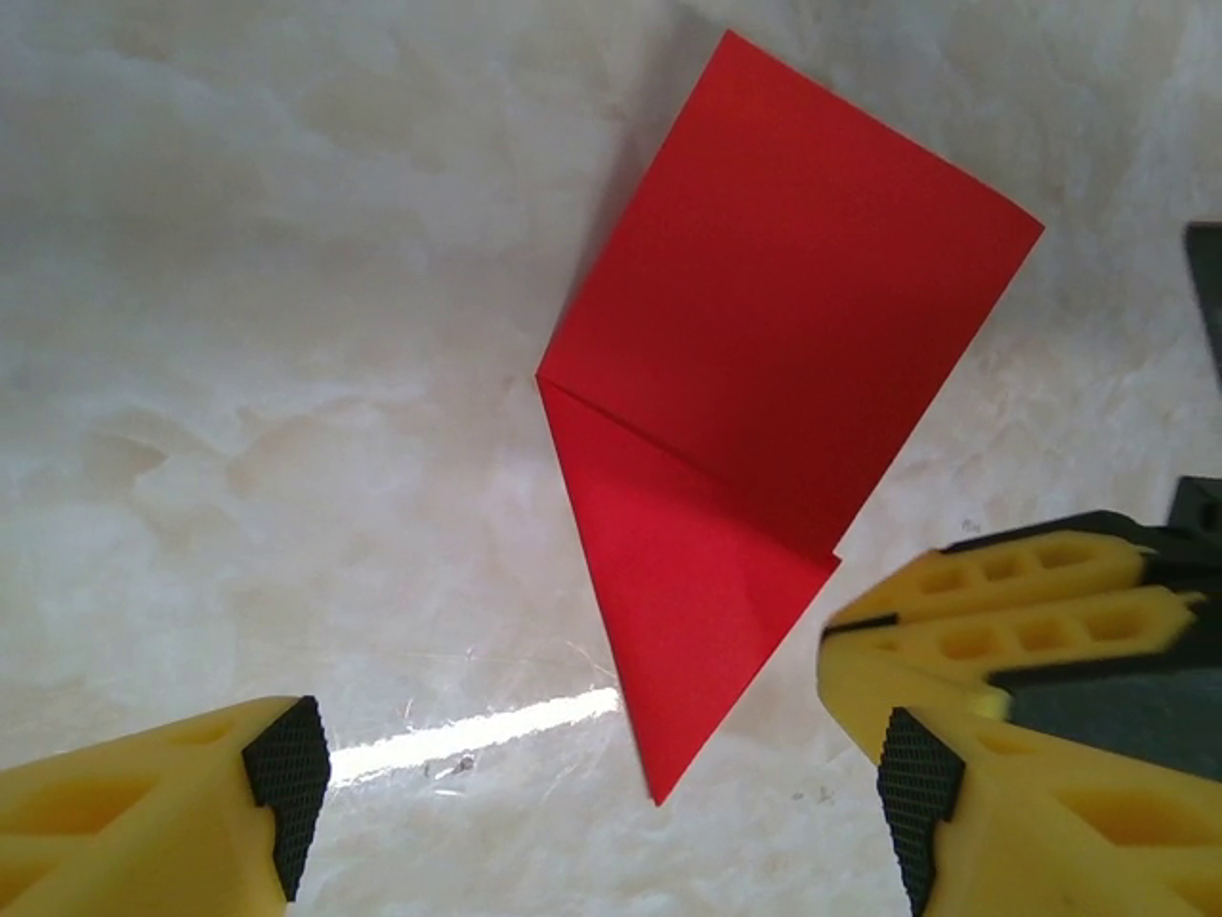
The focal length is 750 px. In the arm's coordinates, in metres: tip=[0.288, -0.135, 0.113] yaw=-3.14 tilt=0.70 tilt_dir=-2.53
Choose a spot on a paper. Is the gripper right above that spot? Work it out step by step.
Paper: pixel (764, 383)
Where the gripper would land: (359, 582)
Gap right in the image: about 0.101 m
Gap up in the image: about 0.049 m
Image right, in the arm's axes = (cos(yaw), sin(yaw)) = (cos(-3.14), sin(-3.14)) = (-1.000, -0.002)
Image up, in the arm's axes = (-sin(yaw), cos(yaw)) = (0.002, -1.000)
Move = gap right * image right + gap up * image up = 0.101 * (-1.000, -0.002) + 0.049 * (0.002, -1.000) = (-0.101, -0.049) m
Goal = tip + move = (0.288, -0.135) + (-0.101, -0.049) = (0.187, -0.184) m
Distance to move = sqrt((-0.101)^2 + (-0.049)^2) = 0.112 m
Lined up (within 0.02 m)? 0.112 >= 0.02, so no
